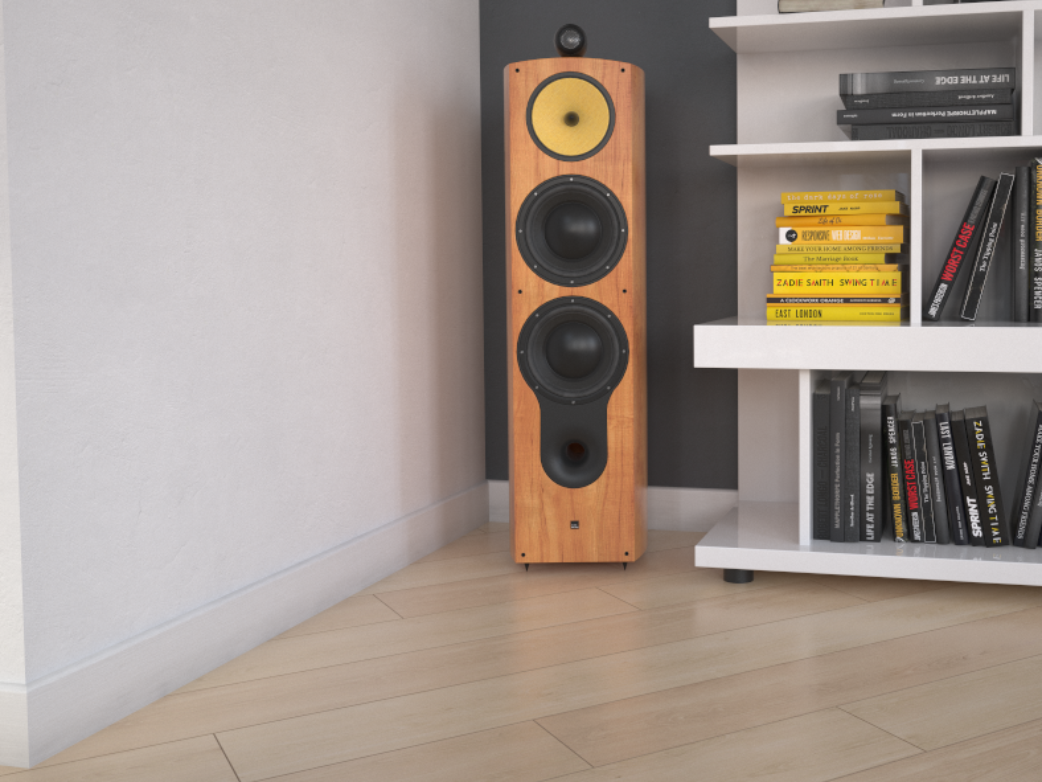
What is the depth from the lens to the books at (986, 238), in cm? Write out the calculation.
Edges: (1007, 172), (966, 321)
Physical size parallel to the image plane ≈ 31.0 cm
Apparent size = sqrt((1007 - 966)^2 + (321 - 172)^2) = 155 px
Focal length ≈ 1170 px
Distance = focal length * physical size / apparent size = 1170 * 31.0 / 155 = 234.0 cm
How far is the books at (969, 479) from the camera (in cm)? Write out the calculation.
Edges: (956, 411), (978, 546)
Physical size parallel to the image plane ≈ 26.8 cm
Apparent size = sqrt((978 - 956)^2 + (546 - 411)^2) = 137 px
Distance = focal length * physical size / apparent size = 1170 * 26.8 / 137 = 228.9 cm
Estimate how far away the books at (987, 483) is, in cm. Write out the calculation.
Edges: (974, 407), (999, 545)
Physical size parallel to the image plane ≈ 27.4 cm
Apparent size = sqrt((999 - 974)^2 + (545 - 407)^2) = 140 px
Distance = focal length * physical size / apparent size = 1170 * 27.4 / 140 = 229.0 cm
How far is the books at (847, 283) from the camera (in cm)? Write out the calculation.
Edges: (773, 284), (904, 283)
Physical size parallel to the image plane ≈ 27.5 cm
Apparent size = sqrt((904 - 773)^2 + (284 - 283)^2) = 131 px
Distance = focal length * physical size / apparent size = 1170 * 27.5 / 131 = 245.6 cm
